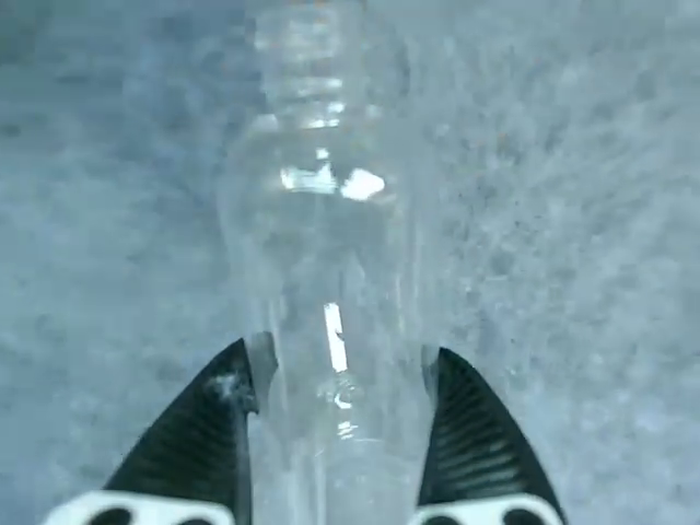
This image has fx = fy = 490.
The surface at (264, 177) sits 14.0 cm from the camera.
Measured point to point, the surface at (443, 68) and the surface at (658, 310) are 10.3 cm apart.
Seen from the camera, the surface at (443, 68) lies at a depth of 13.6 cm.
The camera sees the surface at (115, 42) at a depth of 13.3 cm.
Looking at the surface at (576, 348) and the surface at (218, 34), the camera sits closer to the surface at (218, 34).
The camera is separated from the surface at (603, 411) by 17.2 cm.
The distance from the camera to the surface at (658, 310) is 15.9 cm.
